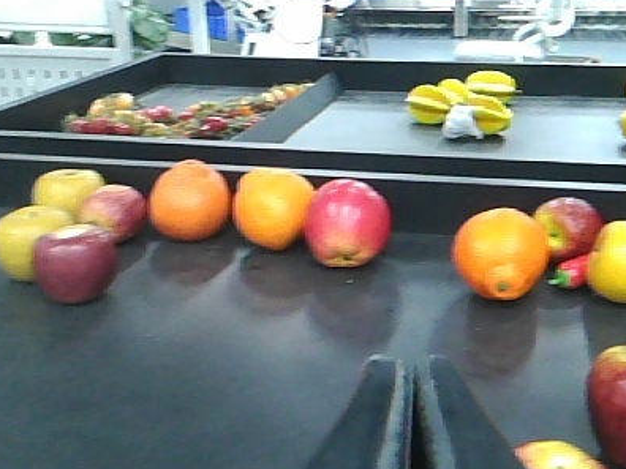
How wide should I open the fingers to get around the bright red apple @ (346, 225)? 9.1cm
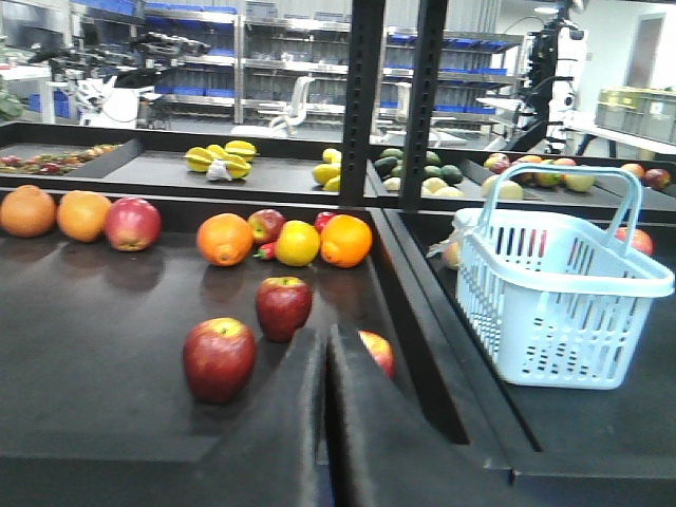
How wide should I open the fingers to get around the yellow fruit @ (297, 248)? 7.2cm
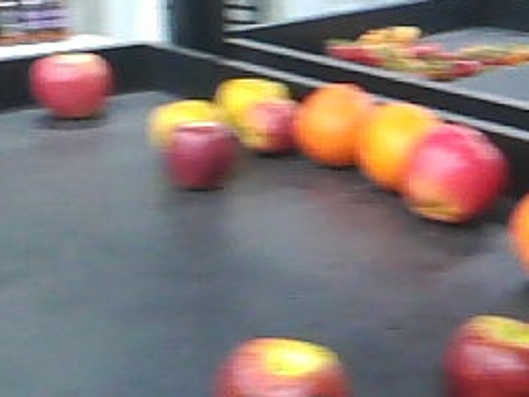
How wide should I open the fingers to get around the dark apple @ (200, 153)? 7.9cm
